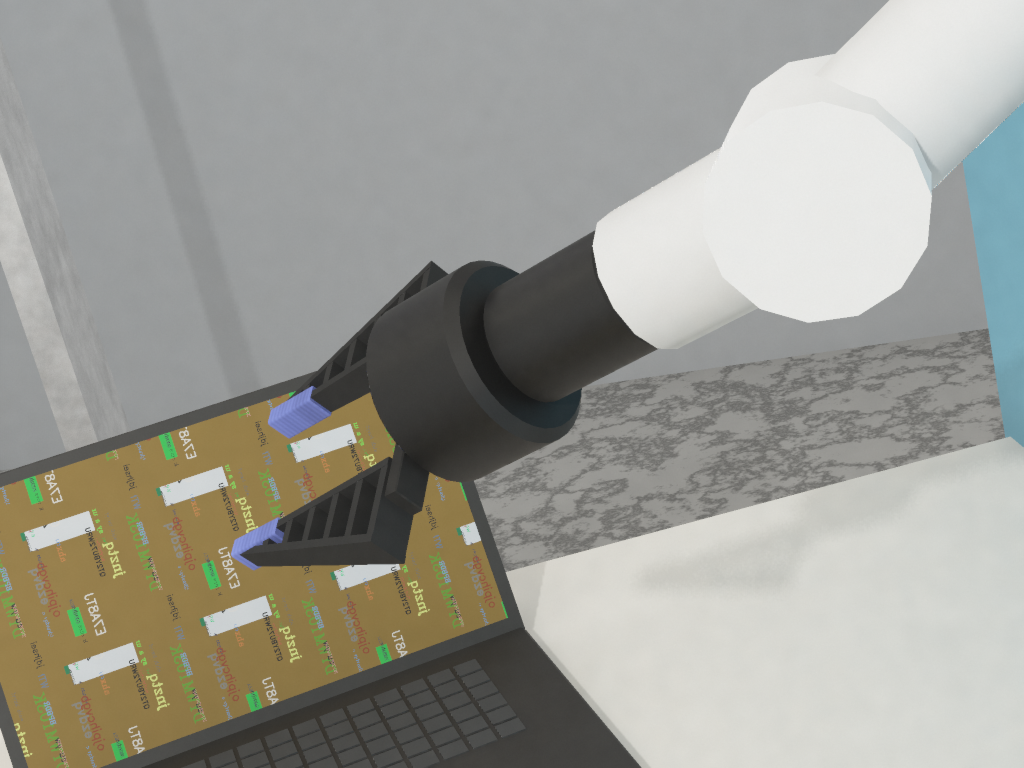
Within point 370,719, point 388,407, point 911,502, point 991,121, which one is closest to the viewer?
point 991,121

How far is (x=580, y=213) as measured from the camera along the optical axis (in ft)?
12.266

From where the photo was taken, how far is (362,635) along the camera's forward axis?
1161 millimetres

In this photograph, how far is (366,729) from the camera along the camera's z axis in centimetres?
109.7

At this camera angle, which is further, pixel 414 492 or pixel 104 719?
pixel 104 719

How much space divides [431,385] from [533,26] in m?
3.138

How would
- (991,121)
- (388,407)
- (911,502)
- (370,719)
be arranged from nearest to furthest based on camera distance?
(991,121) < (388,407) < (370,719) < (911,502)

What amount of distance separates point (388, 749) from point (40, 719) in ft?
0.772

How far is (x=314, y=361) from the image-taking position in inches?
158.38

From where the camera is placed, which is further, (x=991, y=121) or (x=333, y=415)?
(x=333, y=415)

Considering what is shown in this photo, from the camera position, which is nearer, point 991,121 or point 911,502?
point 991,121

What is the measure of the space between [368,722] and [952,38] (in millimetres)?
734

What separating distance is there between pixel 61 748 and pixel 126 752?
0.137 ft

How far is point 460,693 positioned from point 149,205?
9.958 ft

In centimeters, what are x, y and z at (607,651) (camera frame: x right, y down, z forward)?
(6.4, 18.0, 114.6)

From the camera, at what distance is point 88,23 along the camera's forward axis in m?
3.839

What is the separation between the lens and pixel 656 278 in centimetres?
52.1

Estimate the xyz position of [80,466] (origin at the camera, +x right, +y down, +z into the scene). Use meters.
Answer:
(-0.289, 0.055, 1.140)

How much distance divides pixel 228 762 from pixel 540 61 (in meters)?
2.712

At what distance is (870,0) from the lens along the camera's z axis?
3.434 metres

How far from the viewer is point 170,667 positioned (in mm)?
1134

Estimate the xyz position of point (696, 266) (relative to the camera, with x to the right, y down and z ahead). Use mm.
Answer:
(55, -35, 513)

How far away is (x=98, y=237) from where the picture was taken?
4.033 meters
